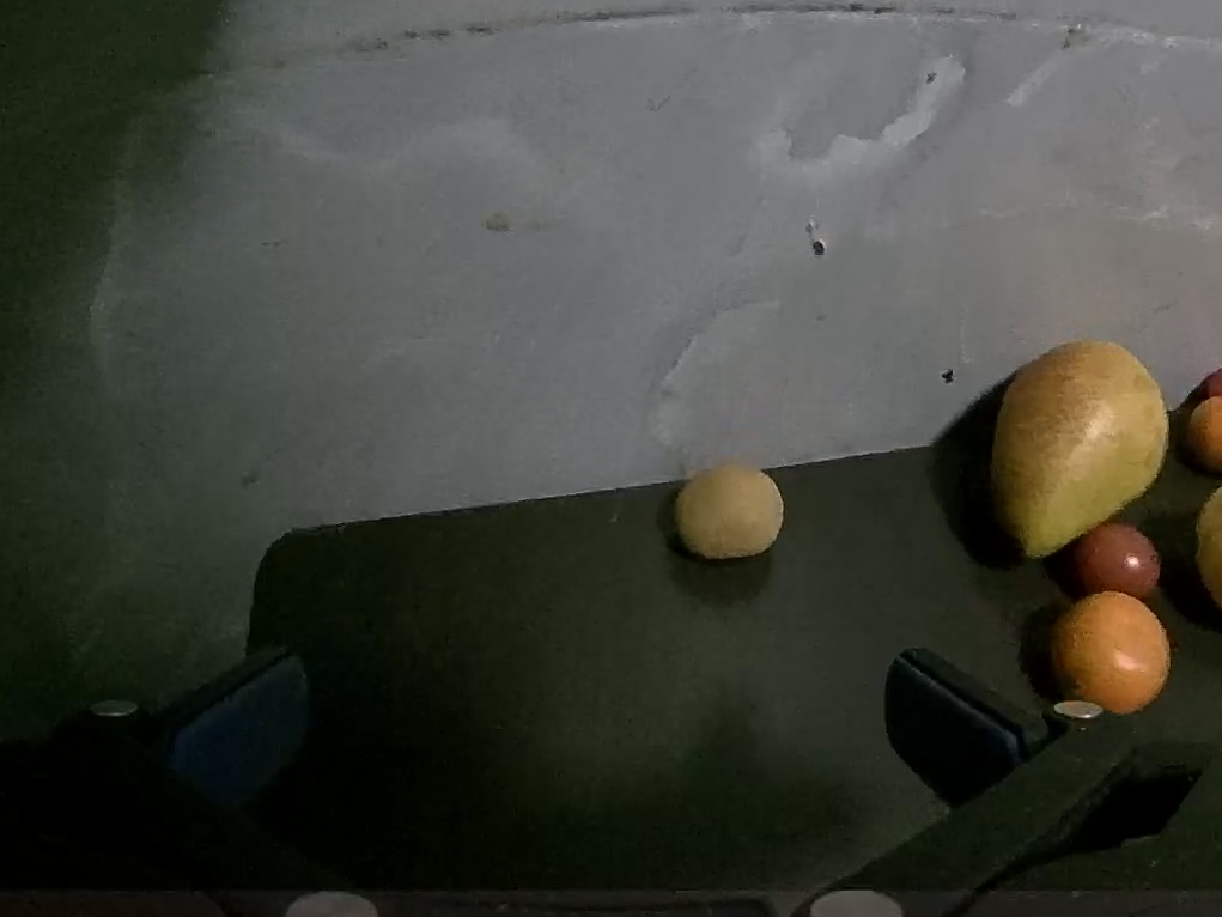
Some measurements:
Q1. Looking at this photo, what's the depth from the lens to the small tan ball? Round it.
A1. 0.20 m

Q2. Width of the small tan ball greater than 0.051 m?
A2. nope

